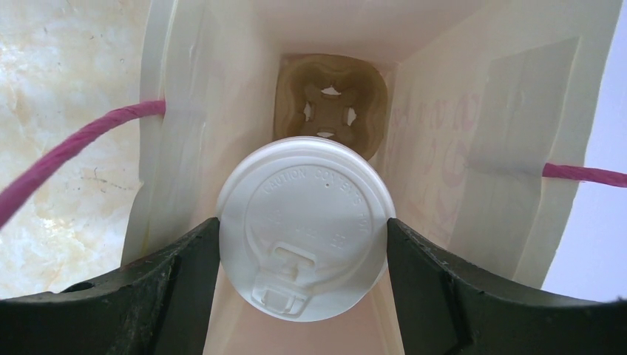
Q: Which object, point 345,306 or point 115,75, has more distance to the camera?
A: Point 115,75.
Q: depth from camera for point 63,63
Measure in inches.
A: 8.7 inches.
Q: What is the Euclidean distance between point 345,306 and point 63,63? Measure in inches.
A: 9.7 inches.
